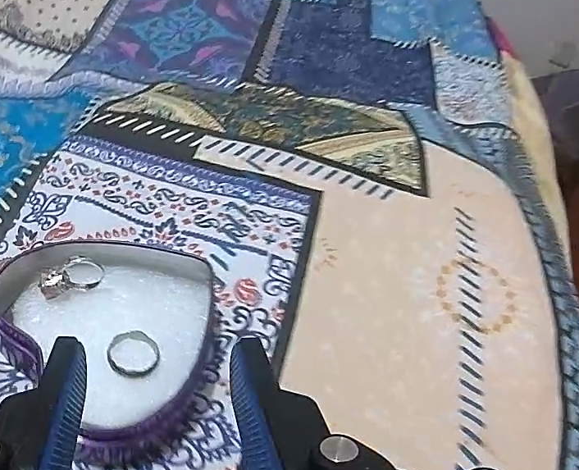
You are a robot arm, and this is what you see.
How much farther into the scene does point [514, 106] lie than point [383, 150]?
Roughly 0.229 m.
depth from camera for point [119, 48]
Roughly 0.529 m.
Okay, point [510, 299] versus point [477, 458]: which one's closer to the camera?
Point [477, 458].
Point [439, 149] vs point [192, 30], which is nearer the lens?
Point [439, 149].
Report the point-to-point distance between point [119, 48] and point [477, 458].
Roughly 0.528 m.
Please compute the straight-line distance between point [514, 106] and point [439, 149].
Roughly 0.284 m.
